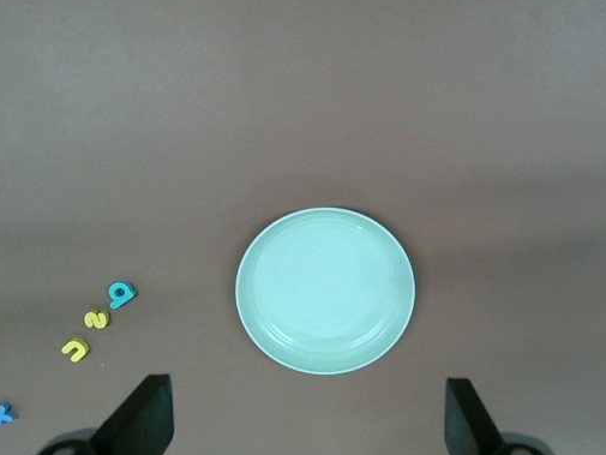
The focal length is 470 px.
the blue plate est. width (cm) = 19.6
depth at the blue plate (cm) = 53.2
